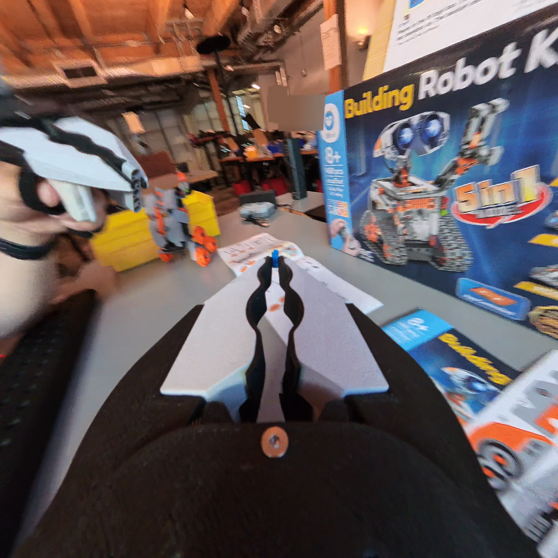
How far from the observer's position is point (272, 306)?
0.320m

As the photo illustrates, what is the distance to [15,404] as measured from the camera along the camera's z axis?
0.241m

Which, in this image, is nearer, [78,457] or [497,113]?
[78,457]

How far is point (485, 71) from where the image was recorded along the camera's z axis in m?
0.165

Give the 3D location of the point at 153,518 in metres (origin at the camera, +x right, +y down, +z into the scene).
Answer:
(-0.022, 0.041, 0.040)

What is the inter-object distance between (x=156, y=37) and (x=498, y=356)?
24.020 ft

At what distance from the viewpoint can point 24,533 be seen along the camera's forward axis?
0.164 meters

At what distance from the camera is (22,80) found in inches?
167.81

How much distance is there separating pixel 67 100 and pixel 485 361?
744.2 cm

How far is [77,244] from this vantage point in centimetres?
138.2

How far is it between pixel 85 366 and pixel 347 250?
1.348 ft

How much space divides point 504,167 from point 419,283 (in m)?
0.150

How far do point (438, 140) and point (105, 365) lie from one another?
437mm

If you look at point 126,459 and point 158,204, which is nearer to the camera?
point 126,459

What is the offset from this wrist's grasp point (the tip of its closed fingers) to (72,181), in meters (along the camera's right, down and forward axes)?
(-0.139, -0.053, 0.006)

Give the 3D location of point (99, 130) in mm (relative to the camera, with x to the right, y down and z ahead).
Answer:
(-145, -120, 189)

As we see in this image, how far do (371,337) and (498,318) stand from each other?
233 mm

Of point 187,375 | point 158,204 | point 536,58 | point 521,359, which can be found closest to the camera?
point 187,375

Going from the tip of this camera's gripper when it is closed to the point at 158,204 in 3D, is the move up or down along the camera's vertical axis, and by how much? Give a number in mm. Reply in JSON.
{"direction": "up", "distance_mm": 133}

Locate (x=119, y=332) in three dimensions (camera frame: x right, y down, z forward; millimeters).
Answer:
(-238, 80, 349)

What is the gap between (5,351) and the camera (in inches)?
13.96

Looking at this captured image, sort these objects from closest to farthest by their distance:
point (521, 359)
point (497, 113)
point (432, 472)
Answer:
point (432, 472) < point (497, 113) < point (521, 359)

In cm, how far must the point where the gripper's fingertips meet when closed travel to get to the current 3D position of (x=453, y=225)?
19.0

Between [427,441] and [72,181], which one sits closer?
[427,441]

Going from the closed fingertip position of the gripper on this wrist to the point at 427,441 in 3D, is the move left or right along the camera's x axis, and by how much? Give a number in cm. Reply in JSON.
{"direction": "right", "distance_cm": 3.6}

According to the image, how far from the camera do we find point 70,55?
458.8cm

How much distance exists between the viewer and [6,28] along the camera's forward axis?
385.1 centimetres
